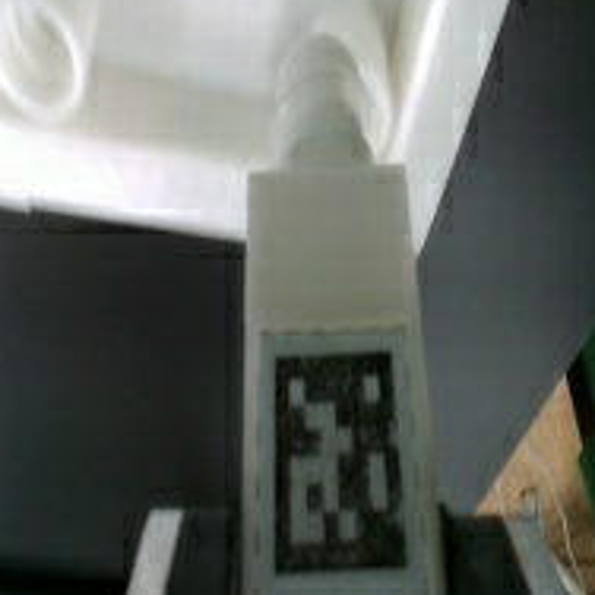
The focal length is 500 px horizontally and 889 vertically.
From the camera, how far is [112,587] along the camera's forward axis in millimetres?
489

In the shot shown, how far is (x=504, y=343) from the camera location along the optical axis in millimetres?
321

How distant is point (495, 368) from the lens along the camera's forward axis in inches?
13.16

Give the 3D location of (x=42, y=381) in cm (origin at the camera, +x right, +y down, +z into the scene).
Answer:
(-16.0, 3.0, 31.8)

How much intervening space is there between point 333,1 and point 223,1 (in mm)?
43

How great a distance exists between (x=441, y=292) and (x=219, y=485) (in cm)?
19.9

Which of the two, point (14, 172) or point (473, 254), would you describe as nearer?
point (14, 172)

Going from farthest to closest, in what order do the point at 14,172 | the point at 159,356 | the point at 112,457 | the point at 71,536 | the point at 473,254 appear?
the point at 71,536 > the point at 112,457 > the point at 159,356 > the point at 473,254 > the point at 14,172

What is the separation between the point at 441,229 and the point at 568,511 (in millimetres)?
2153

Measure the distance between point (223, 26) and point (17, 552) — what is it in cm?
36.8

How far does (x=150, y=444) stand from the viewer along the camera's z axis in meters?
0.363

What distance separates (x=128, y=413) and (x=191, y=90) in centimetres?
18.1

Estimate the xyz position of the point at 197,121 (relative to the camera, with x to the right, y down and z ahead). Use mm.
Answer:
(-39, -39, 197)

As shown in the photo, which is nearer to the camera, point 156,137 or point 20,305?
point 156,137

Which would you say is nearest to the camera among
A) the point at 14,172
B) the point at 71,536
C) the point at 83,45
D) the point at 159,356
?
the point at 83,45

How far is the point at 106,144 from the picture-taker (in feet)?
0.628

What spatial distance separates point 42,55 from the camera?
17.7cm

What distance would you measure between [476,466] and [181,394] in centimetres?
23.4

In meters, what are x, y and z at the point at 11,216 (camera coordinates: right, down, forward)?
(-0.142, -0.023, 0.250)

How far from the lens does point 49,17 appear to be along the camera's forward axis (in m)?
0.171

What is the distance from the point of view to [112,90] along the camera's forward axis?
0.194 metres

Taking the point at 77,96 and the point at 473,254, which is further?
the point at 473,254

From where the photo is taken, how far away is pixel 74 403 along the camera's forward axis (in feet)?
1.091
